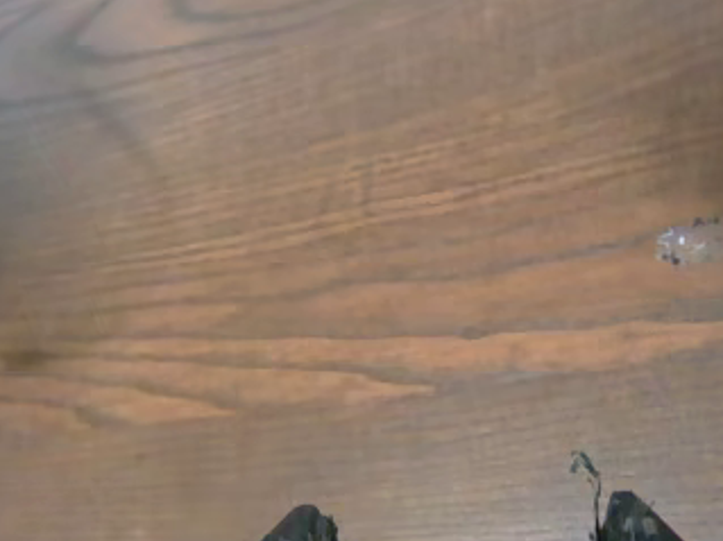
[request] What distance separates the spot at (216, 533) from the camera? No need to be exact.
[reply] roughly 34 centimeters
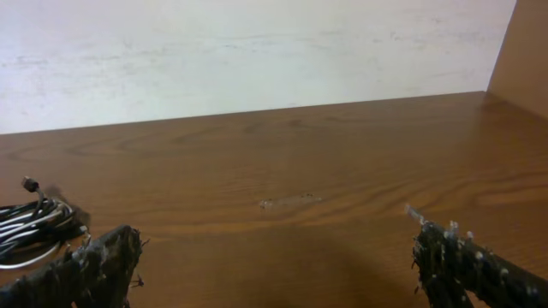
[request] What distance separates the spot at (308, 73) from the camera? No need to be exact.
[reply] roughly 58 centimeters
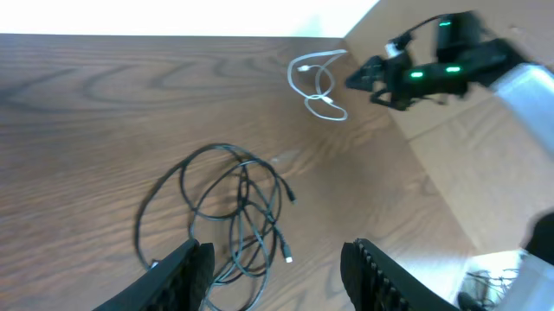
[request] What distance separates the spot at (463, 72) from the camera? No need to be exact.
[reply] roughly 43 centimeters
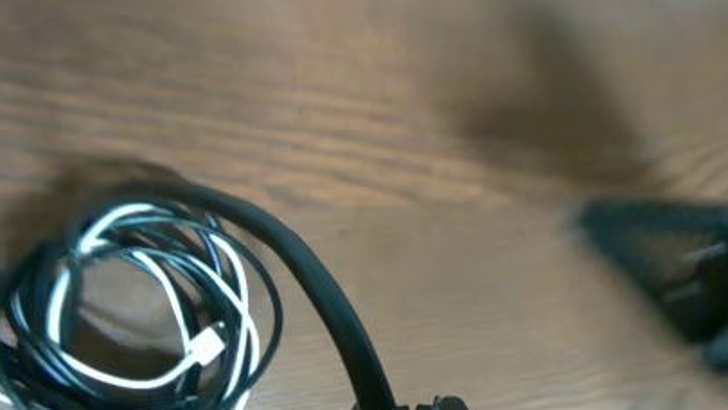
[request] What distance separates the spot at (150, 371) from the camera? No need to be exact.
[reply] roughly 31 centimeters
